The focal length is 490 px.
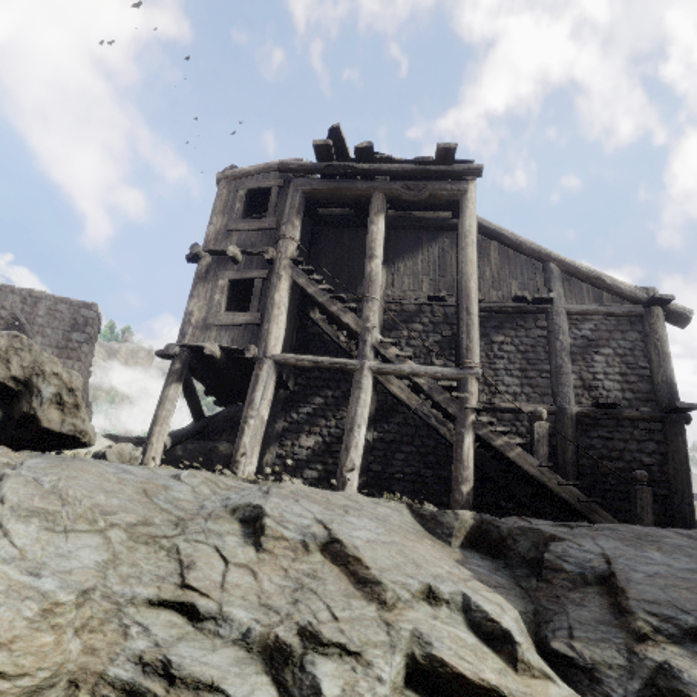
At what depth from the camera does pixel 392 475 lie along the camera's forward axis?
12295 millimetres

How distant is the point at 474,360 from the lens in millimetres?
11072

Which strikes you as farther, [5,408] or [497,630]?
[5,408]

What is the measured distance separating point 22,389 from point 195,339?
4.95 m

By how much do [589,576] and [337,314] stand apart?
24.2 ft

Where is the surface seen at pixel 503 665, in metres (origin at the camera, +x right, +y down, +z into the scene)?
(1.72, 3.54, 5.28)

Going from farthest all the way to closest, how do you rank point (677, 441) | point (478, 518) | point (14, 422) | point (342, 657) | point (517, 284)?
point (517, 284)
point (677, 441)
point (478, 518)
point (14, 422)
point (342, 657)

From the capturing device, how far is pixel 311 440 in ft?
42.2

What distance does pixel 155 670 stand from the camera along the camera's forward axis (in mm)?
4247

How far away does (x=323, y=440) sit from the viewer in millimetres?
12875

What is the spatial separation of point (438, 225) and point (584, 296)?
451 cm

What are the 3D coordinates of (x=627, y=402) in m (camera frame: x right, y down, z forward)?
(6.96, 1.39, 12.68)

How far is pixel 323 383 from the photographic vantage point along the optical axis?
44.3 ft

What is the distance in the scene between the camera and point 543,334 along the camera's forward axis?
1359cm

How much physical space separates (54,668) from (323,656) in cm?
249

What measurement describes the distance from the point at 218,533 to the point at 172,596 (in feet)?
3.40

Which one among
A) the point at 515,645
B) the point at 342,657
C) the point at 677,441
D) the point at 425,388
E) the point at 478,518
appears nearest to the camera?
the point at 342,657

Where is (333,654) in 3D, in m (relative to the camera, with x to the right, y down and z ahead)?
(-0.16, 3.12, 4.74)

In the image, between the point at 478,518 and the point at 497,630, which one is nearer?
the point at 497,630

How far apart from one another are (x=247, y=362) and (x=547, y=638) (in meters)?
8.96

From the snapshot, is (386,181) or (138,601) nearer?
(138,601)

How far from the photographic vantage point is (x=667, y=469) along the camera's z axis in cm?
1197

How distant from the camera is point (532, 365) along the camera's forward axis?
13.3 m
